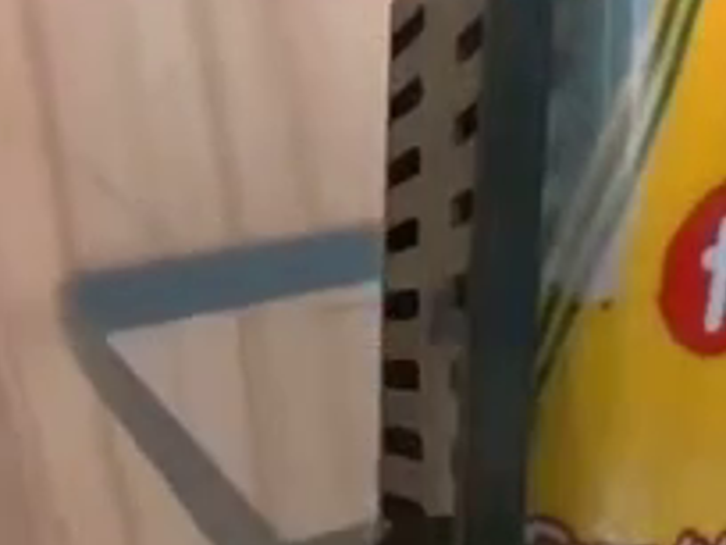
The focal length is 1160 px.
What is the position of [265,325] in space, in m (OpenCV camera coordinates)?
(-0.026, 0.014, 0.301)

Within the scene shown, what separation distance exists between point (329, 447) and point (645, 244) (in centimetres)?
21.0

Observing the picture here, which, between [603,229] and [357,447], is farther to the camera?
[357,447]

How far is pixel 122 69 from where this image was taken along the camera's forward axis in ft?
0.888

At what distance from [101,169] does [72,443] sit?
68 millimetres

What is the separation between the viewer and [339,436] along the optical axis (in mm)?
319

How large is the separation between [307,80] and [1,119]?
2.95 inches

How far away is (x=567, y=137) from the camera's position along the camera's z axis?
0.114 m

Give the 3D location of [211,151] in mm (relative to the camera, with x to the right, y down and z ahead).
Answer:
(-37, -29, 285)

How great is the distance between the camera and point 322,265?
304mm

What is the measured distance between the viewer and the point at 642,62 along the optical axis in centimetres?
11.6

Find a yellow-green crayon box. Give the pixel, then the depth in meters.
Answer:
(685, 254), 0.120 meters

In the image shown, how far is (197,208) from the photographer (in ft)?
0.940

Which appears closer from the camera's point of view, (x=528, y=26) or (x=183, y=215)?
(x=528, y=26)

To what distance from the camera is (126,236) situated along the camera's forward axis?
0.917 ft

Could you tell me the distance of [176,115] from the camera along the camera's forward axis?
0.279 metres

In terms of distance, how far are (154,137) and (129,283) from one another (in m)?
0.036

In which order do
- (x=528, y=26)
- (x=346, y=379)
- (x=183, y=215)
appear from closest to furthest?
(x=528, y=26)
(x=183, y=215)
(x=346, y=379)
